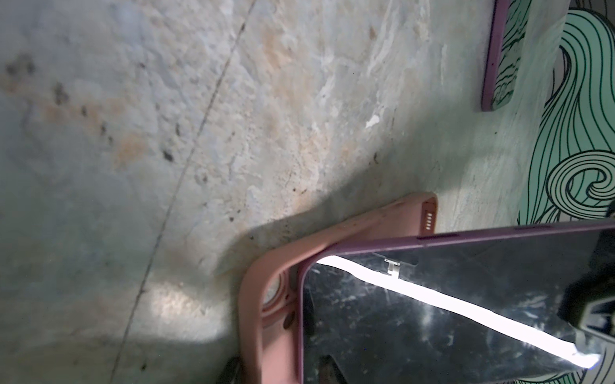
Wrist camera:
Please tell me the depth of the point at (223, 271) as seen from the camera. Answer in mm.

Estimated at 80 mm.

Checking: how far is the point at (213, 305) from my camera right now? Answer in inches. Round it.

I'd estimate 3 in.

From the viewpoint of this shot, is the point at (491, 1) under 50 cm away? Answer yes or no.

yes

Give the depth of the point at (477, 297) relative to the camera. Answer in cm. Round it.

It's about 12 cm away.

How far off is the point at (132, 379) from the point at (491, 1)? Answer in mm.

Approximately 293 mm.

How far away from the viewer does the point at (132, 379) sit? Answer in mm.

Looks like 63 mm.

